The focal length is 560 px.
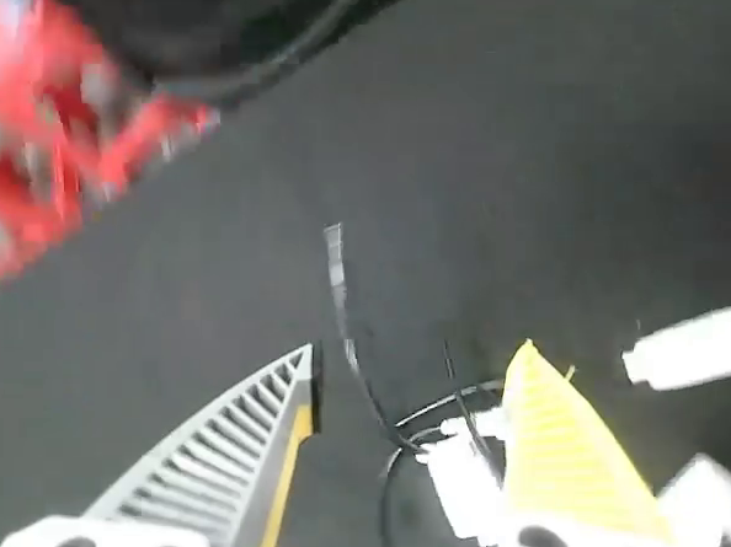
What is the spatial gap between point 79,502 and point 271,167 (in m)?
0.306

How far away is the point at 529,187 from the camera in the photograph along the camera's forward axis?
1.103 feet

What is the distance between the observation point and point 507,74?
13.95 inches

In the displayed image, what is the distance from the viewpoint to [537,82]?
13.61 inches

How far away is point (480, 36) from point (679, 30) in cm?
11.3

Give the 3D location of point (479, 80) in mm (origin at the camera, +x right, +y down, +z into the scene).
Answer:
(72, -123, 361)

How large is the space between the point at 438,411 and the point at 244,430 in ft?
0.830

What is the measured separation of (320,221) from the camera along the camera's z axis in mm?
389

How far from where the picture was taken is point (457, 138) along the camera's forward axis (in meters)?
0.360

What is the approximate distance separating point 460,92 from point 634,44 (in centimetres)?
10.1

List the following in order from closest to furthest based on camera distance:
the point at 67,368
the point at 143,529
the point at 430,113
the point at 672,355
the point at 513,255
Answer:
1. the point at 143,529
2. the point at 672,355
3. the point at 513,255
4. the point at 430,113
5. the point at 67,368

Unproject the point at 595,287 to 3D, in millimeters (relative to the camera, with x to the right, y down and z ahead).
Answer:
(126, 7, 313)

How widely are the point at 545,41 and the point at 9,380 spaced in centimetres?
51.3

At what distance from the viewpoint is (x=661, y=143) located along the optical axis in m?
0.313

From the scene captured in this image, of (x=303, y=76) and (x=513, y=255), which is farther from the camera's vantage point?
(x=303, y=76)

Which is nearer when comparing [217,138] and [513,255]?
[513,255]

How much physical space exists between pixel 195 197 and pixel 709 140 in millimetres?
344

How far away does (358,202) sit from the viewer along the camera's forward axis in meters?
0.380

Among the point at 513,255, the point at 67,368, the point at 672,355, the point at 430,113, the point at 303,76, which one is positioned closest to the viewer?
the point at 672,355

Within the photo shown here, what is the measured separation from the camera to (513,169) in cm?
34.2

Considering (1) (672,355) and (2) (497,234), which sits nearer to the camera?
(1) (672,355)

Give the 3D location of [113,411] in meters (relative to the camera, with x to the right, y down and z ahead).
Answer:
(-0.200, 0.109, 0.439)

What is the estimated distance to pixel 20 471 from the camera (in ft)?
1.545
